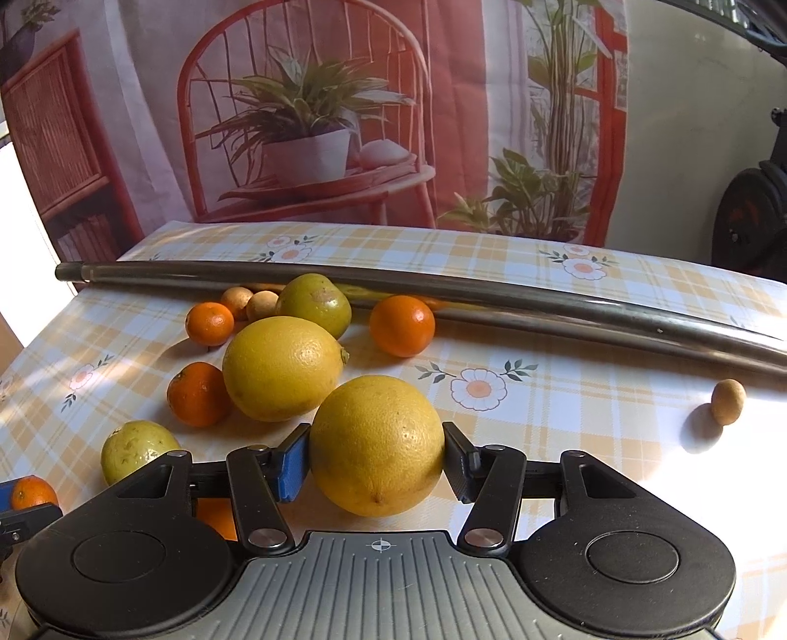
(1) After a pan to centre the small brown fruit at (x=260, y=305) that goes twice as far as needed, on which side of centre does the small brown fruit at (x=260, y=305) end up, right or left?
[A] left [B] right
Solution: [B]
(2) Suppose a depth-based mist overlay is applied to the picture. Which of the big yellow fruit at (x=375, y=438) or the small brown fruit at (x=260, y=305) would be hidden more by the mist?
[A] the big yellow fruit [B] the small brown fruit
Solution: [B]
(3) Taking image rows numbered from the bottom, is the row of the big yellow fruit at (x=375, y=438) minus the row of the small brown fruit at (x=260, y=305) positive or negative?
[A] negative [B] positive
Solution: [A]
